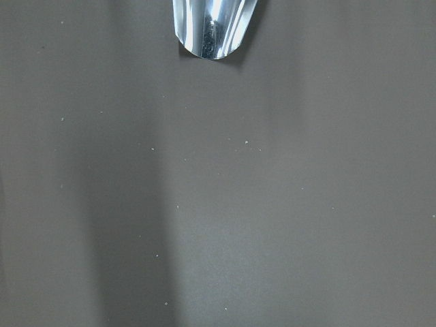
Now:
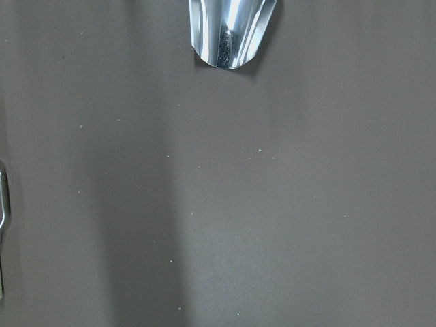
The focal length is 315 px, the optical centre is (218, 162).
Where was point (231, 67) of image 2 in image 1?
[216, 57]
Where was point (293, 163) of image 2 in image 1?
[281, 155]
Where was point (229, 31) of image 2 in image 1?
[214, 21]
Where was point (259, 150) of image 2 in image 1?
[246, 142]
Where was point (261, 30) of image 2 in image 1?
[246, 19]
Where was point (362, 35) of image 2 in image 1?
[349, 24]
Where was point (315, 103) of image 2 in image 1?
[302, 94]
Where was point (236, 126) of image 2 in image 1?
[222, 117]
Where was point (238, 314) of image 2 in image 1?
[226, 308]
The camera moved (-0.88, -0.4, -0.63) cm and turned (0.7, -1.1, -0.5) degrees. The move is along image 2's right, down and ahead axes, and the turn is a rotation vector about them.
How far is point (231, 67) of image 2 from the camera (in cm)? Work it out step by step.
Same point in image 1: (216, 57)
Lens distortion: small
Corrected for the turn = (216, 57) rotated by (-0.7, 1.1, 0.5) degrees = (223, 61)
Disparity in x = 223 - 231 = -8 px, too small to triangulate
Depth ≈ 34.0 cm
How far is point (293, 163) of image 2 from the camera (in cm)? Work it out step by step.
Same point in image 1: (281, 155)
Lens distortion: small
Corrected for the turn = (281, 155) rotated by (-0.7, 1.1, 0.5) degrees = (287, 159)
Disparity in x = 287 - 293 = -6 px, too small to triangulate
Depth ≈ 35.3 cm
